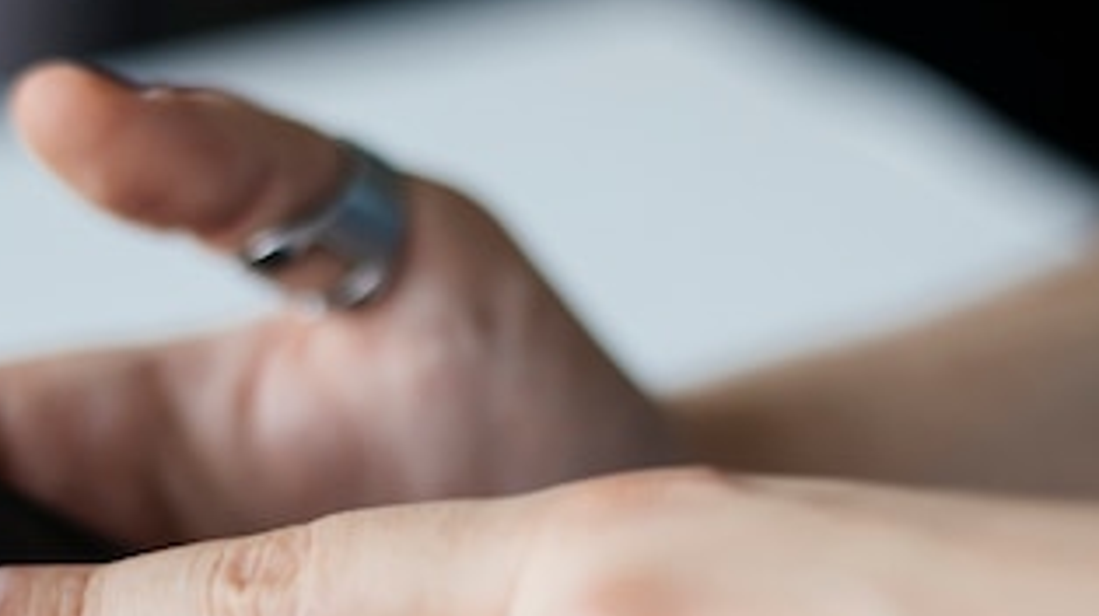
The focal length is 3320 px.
Find the real distance, not the image one, between point column 456, row 316 and the silver ring at column 337, row 239. Tell me briefly.
Answer:
approx 22 mm
Find the real distance, not the image one, between point column 1072, row 568 and point column 463, row 610. Tell me briefly.
Answer:
approx 65 mm
Is point column 456, row 316 nearer the camera than point column 1072, row 568 is?
Answer:
No
depth from camera for the silver ring
Answer in a sentence.
Answer:
It's about 460 mm away.
Report the depth value at point column 463, row 610. Answer in a sentence.
Answer:
It's 353 mm away.
What's the range from the camera to point column 848, row 372? Tell me briefly.
Answer:
Looks like 546 mm.
